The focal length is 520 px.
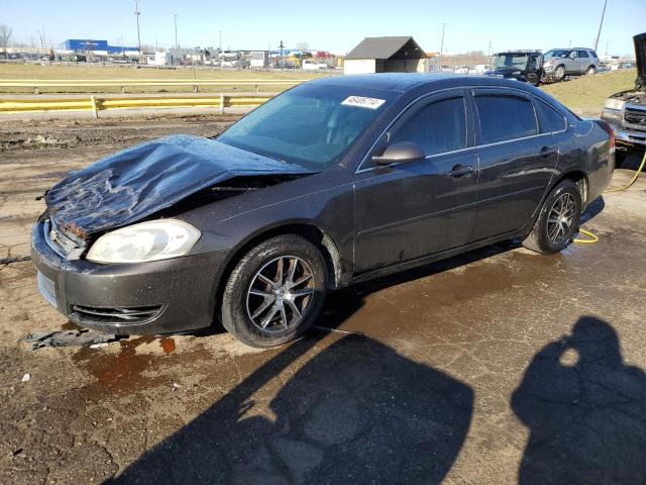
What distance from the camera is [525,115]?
4637 millimetres

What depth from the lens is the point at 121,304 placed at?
2.86 m

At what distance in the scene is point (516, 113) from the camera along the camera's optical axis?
4547 millimetres

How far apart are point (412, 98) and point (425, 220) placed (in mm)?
910

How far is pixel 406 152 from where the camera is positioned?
11.4 feet

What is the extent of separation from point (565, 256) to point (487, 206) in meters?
1.63

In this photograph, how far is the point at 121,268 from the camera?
9.25 feet

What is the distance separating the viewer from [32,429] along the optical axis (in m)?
2.59

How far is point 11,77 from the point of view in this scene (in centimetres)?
3509

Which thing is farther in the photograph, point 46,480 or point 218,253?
point 218,253

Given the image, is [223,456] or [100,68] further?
[100,68]

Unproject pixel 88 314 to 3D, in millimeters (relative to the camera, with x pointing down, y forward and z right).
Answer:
(416, 2975, -1354)

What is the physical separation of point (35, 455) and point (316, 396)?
141 centimetres

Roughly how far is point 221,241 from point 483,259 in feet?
10.3

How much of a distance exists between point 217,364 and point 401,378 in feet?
3.72

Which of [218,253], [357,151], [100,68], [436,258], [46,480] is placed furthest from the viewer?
[100,68]

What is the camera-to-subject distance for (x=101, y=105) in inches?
643

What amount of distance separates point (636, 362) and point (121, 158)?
3866 millimetres

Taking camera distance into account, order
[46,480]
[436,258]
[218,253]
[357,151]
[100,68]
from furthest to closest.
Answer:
[100,68] > [436,258] > [357,151] > [218,253] > [46,480]

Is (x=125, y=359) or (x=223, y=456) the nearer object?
(x=223, y=456)

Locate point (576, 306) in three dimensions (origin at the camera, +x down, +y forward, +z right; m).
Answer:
(0.52, 4.18, 2.06)

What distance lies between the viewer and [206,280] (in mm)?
2979

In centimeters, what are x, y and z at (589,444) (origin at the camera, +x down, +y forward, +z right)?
(103, 263, 136)
